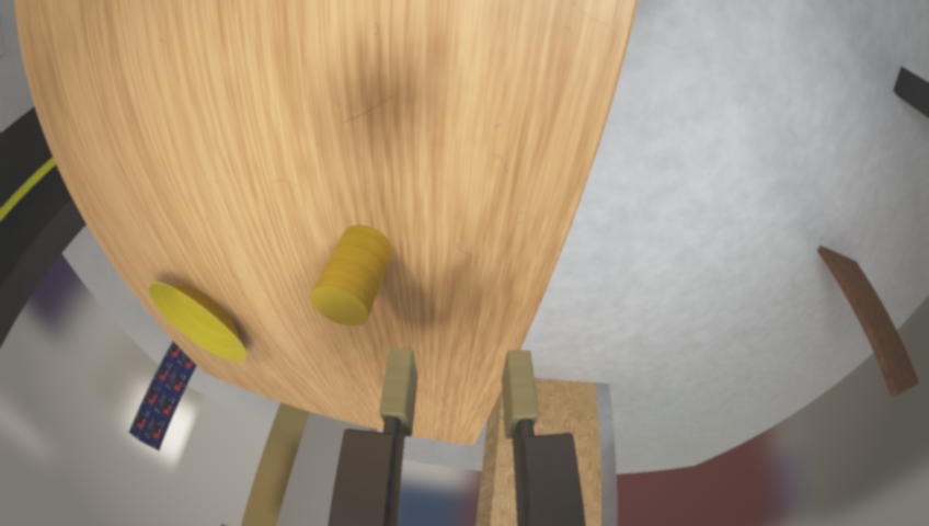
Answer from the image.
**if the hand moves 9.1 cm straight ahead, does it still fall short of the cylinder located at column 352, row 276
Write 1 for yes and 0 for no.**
0

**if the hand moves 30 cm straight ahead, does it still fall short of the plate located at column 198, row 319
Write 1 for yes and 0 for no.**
0

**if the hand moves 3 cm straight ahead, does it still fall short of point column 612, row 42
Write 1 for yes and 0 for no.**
1

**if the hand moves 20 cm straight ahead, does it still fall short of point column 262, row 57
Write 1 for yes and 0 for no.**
0

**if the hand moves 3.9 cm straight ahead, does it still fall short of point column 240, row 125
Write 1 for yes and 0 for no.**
1

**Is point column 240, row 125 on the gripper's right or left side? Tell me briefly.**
To line up with point column 240, row 125, the gripper must shift left.

